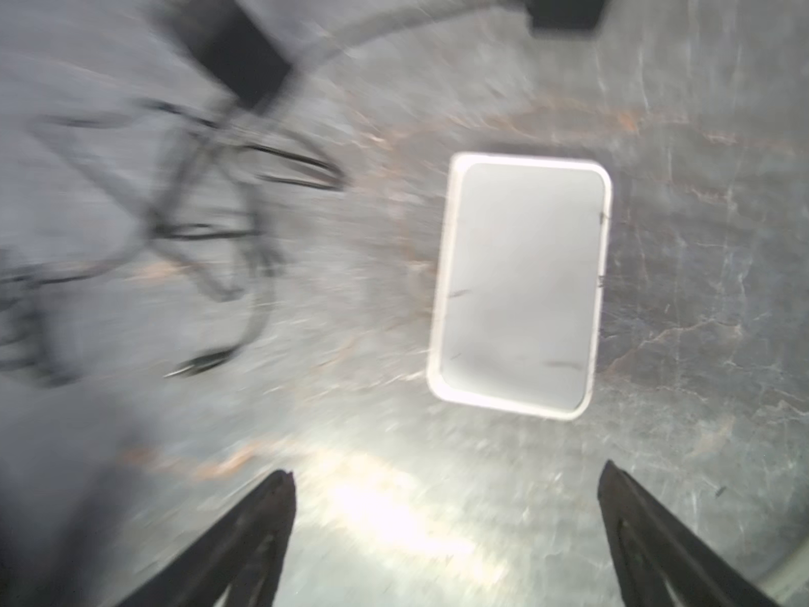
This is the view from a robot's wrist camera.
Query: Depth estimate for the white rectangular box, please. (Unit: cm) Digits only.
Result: 15.2
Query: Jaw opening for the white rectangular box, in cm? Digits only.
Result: 7.2
